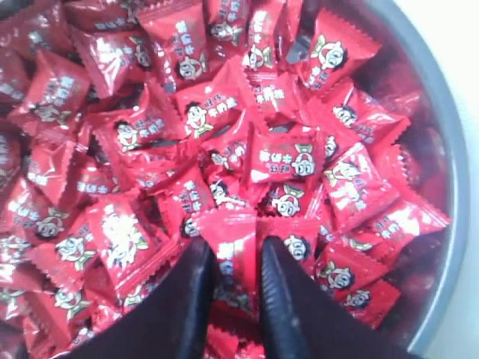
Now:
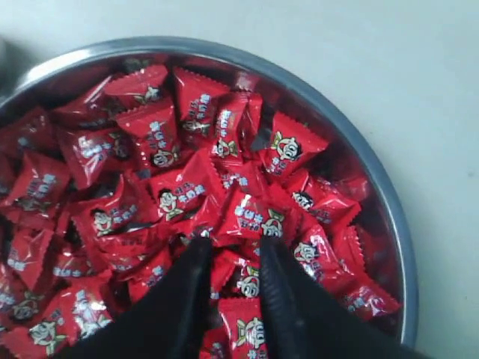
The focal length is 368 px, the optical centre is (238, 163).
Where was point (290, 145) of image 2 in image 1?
[335, 51]
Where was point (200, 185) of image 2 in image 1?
[232, 97]
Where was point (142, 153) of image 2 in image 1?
[167, 62]
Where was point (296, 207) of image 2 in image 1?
[336, 124]
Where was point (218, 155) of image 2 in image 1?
[250, 68]
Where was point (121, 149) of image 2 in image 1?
[144, 57]
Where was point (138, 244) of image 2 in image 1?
[167, 159]
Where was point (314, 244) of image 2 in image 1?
[355, 163]
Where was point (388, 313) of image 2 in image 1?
[434, 230]
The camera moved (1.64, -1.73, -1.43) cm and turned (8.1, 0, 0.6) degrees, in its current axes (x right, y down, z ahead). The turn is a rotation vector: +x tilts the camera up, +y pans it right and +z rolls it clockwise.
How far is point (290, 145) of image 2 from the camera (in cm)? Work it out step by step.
In image 1: (335, 51)
Lens distortion: small
With the camera's turn undone = (335, 51) rotated by (-8.1, 0, -0.6) degrees = (331, 105)
Parallax in x = 331 - 290 = 41 px
Pixels from centre = 331 - 238 = 93 px
Depth = (focal length * move right - pixels from centre * move ahead) / parallax = (368 * 1.64 - 93 * (-1.43)) / 41 = (603.52 - (-132.99)) / 41 = 736.51 / 41 = 18.0 cm
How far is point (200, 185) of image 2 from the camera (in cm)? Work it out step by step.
In image 1: (232, 97)
Lens distortion: small
With the camera's turn undone = (232, 97) rotated by (-8.1, 0, -0.6) degrees = (232, 150)
Parallax in y = 150 - 185 = -35 px
Pixels from centre = 150 - 163 = -13 px
Depth = (focal length * move down - pixels from centre * move ahead) / parallax = (368 * (-1.73) - (-13) * (-1.43)) / (-35) = (-636.64 - 18.59) / (-35) = -655.23 / (-35) = 18.7 cm
